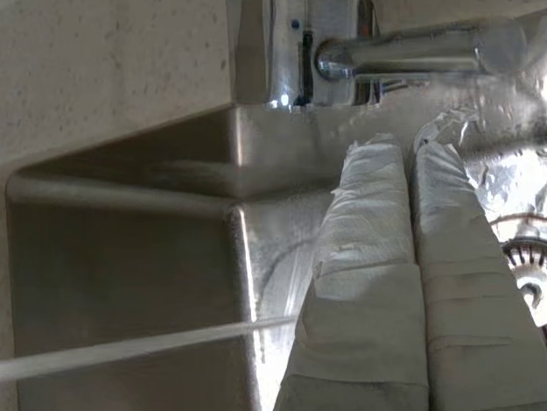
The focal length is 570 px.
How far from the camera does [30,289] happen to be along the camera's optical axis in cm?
36.4

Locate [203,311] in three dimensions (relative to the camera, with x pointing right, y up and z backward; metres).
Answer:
(-0.055, -0.087, -0.478)

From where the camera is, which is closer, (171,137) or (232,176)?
(171,137)

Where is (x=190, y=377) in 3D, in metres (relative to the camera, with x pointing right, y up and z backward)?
(-0.062, -0.133, -0.454)

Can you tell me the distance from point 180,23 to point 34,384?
0.231 metres

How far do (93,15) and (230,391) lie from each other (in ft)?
1.050

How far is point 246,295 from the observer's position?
0.512 meters

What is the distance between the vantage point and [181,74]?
26.8 centimetres

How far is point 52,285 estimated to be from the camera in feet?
1.232

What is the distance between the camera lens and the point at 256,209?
1.647 ft

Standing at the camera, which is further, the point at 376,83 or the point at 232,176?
the point at 232,176

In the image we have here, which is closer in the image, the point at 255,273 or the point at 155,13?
the point at 155,13

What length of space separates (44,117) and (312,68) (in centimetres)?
21.2

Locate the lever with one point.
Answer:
(420, 52)

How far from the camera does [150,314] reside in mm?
435

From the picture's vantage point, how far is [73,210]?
39.2 centimetres

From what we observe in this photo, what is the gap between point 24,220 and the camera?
1.199ft
